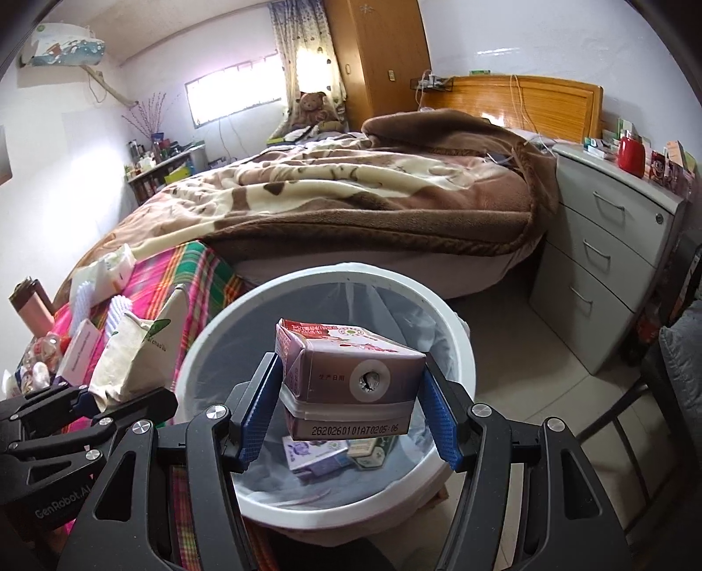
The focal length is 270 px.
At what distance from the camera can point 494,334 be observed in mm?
762

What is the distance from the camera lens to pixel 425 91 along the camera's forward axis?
1369 millimetres

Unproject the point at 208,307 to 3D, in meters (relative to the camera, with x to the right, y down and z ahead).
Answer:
(-0.189, 0.021, 0.344)

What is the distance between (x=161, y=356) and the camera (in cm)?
12.0

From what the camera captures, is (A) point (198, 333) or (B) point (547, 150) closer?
(A) point (198, 333)

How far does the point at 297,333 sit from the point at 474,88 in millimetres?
1654

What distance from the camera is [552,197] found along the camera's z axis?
19.85 inches

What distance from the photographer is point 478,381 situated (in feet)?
2.15

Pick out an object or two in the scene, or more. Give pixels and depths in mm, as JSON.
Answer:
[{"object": "white waste bin", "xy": [456, 352], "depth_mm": 176}, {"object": "green packet", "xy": [367, 453], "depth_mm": 232}, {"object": "purple box", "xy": [314, 457], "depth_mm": 246}, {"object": "pink drink carton", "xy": [347, 378], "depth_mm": 95}]

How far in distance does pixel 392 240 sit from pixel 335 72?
2317 millimetres

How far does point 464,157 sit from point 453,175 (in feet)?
0.58

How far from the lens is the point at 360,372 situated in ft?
0.32

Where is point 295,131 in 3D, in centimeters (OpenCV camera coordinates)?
(-43.8, -143.5, 208.7)

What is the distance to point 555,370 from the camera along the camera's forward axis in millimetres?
603

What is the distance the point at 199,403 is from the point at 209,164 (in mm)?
2652

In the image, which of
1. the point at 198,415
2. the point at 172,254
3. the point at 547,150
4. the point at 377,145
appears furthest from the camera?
the point at 377,145

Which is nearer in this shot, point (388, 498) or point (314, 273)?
point (388, 498)

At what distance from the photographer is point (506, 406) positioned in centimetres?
57.5
